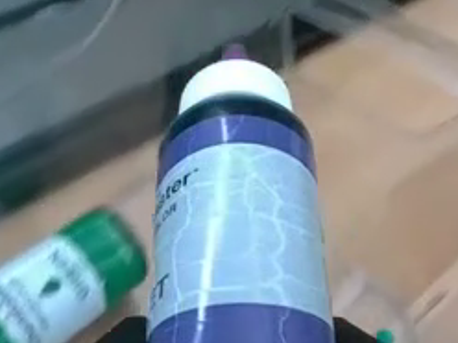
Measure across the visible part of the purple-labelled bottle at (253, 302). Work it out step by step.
Physical size ~ 2.9 cm
Opposite edges: (148, 302), (327, 302)
Size in the image = 327 - 148 = 179 px
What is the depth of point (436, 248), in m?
0.288
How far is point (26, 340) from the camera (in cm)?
20.9
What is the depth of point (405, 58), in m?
0.386
